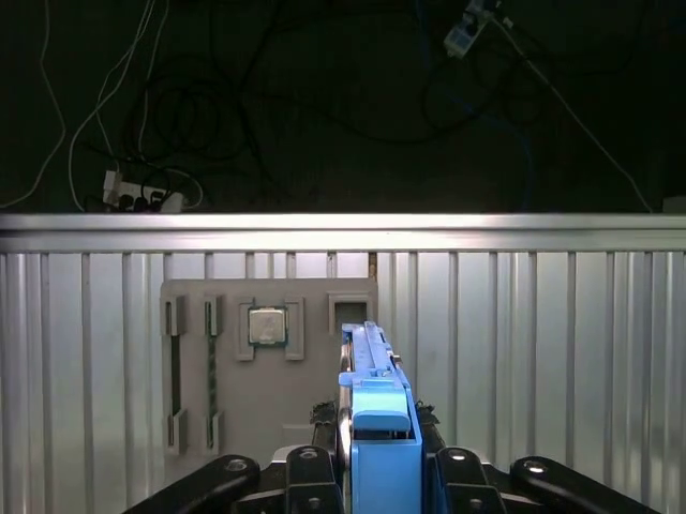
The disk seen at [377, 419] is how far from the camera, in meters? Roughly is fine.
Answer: Looks like 0.13 m.
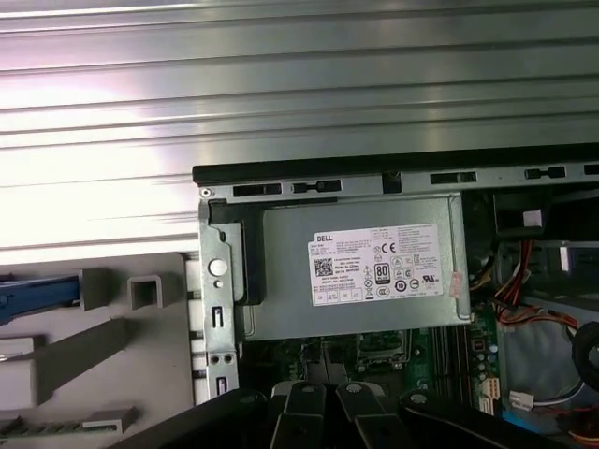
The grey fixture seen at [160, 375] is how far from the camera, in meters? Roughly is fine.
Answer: Looks like 0.36 m.
